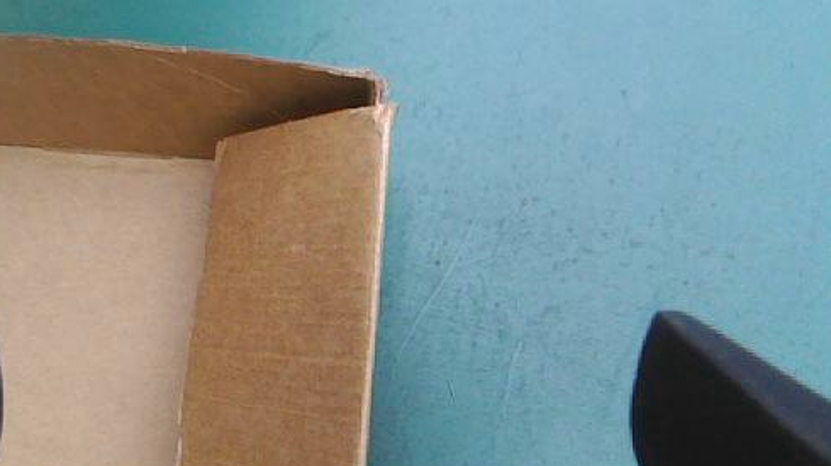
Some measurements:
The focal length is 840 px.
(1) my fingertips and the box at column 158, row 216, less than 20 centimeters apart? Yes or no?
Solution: No.
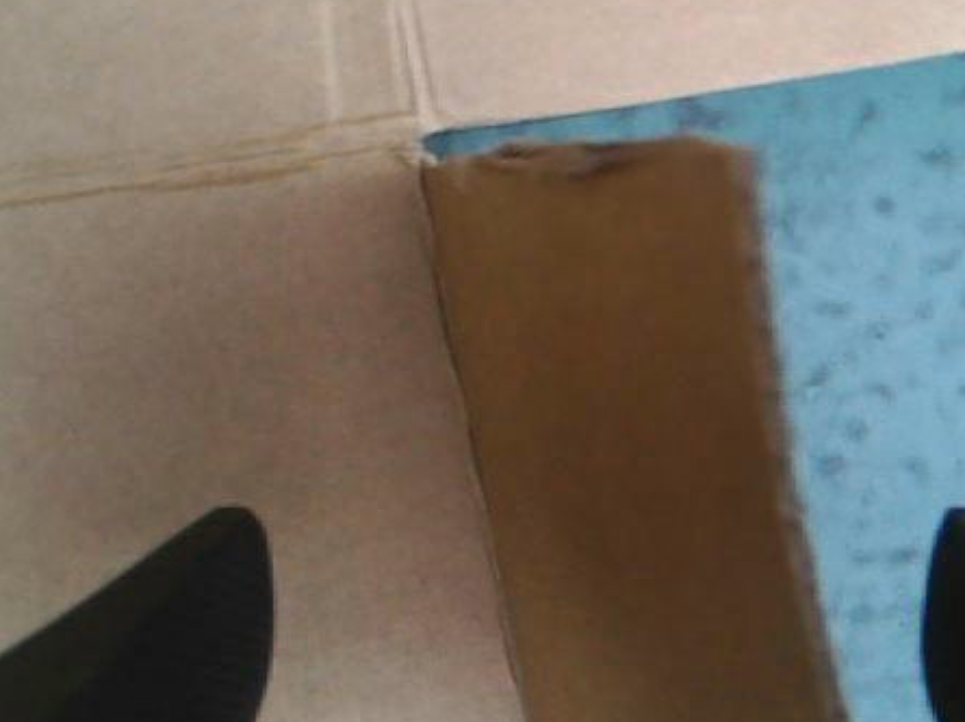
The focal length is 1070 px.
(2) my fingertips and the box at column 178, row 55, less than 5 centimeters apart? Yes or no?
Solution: No.
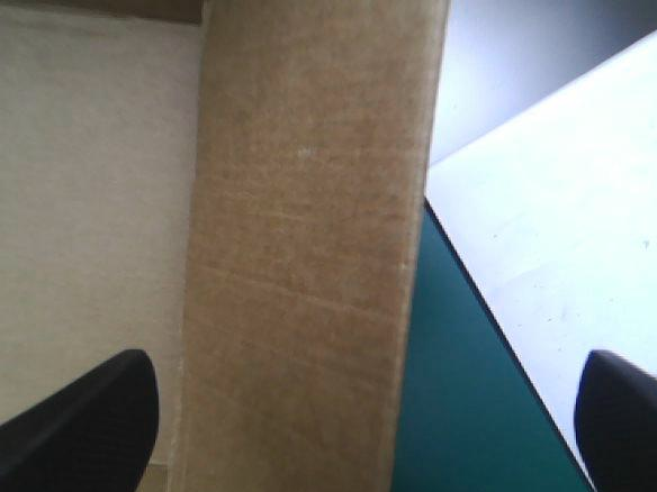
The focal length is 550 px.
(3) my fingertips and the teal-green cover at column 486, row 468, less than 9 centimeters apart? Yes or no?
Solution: No.
